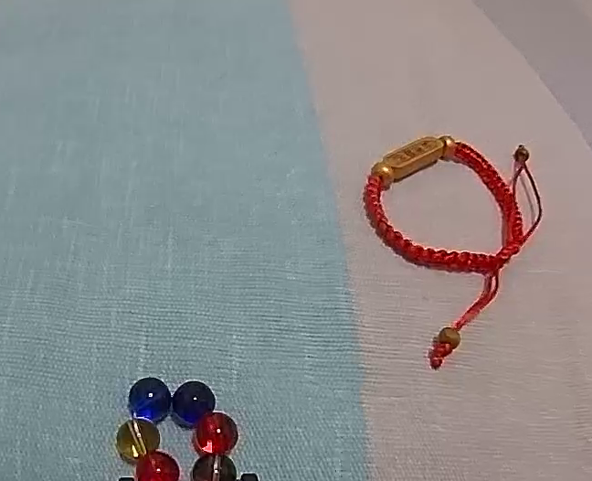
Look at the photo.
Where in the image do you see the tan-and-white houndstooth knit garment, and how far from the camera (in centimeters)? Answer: Not visible
Find the depth of the bedsheet located at (80, 204). (in centimeters) Leave out the unit. Answer: 15.9
What is the direct line distance between pixel (208, 167) and pixel (559, 124) in centimeters? Leave out the unit. Answer: 19.1
What's the depth to pixel (270, 126) in centimeters? Leave out the unit. Answer: 20.1
